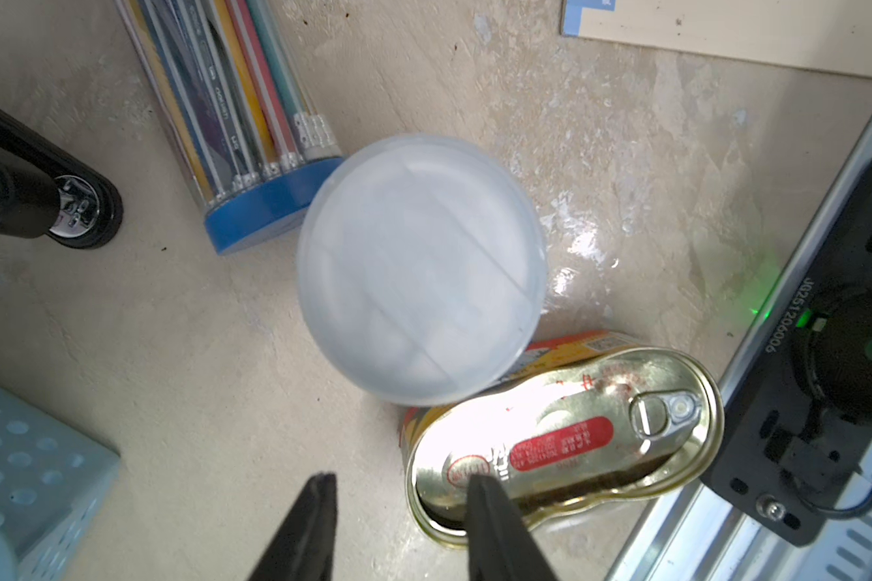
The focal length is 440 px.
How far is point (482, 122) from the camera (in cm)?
22.7
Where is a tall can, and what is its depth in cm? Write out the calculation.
Location: (597, 425)
Edges: (405, 469), (717, 388)
Span in the image = √((717 − 405)² + (469 − 388)²) = 322 px
True span ≈ 14.5 cm
Distance from the camera = focal length × true span ÷ span in the image = 440 × 14.5 ÷ 322 = 19.8 cm
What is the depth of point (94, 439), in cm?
21.8
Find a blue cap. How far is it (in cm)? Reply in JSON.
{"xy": [263, 213], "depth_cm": 16.0}
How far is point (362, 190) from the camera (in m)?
0.11
